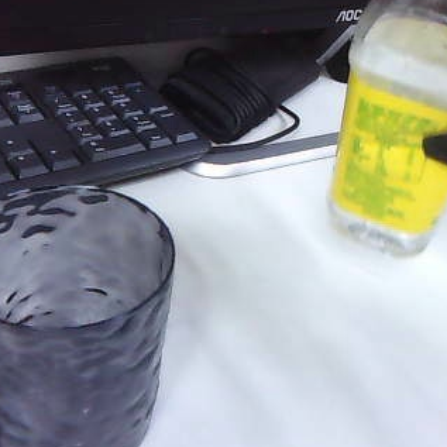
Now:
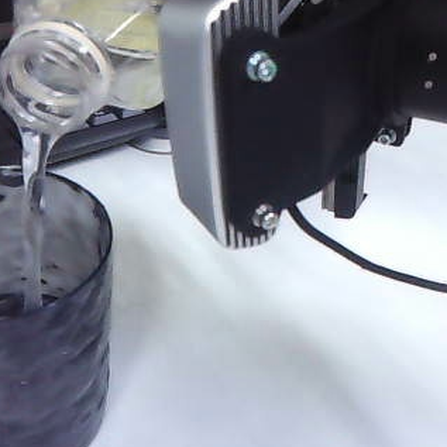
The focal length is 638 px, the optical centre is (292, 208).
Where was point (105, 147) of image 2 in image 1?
[160, 169]
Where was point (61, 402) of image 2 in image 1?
[116, 407]
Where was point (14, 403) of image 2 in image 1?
[76, 405]
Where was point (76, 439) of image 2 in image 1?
[125, 443]
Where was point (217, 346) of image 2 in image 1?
[258, 365]
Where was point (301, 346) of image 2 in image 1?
[337, 371]
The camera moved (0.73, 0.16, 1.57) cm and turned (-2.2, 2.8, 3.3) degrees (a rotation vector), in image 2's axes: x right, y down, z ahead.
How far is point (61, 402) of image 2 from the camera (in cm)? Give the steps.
Same point in image 1: (116, 407)
Lens distortion: small
Without the rotation = (116, 407) rotated by (2.2, -2.8, -3.3) degrees = (95, 394)
Parallax in x = 95 - 61 = 34 px
Pixels from centre = 95 - 292 = -197 px
Depth = (focal length * move right - pixels from centre * move ahead) / parallax = (638 * 0.73 - (-197) * 1.57) / 34 = (465.74 - (-309.29)) / 34 = 775.03 / 34 = 22.8 cm
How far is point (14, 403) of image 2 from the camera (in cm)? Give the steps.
Same point in image 1: (76, 405)
Lens distortion: small
Without the rotation = (76, 405) rotated by (2.2, -2.8, -3.3) degrees = (55, 395)
Parallax in x = 55 - 14 = 41 px
Pixels from centre = 55 - 292 = -237 px
Depth = (focal length * move right - pixels from centre * move ahead) / parallax = (638 * 0.73 - (-237) * 1.57) / 41 = (465.74 - (-372.09)) / 41 = 837.83 / 41 = 20.4 cm
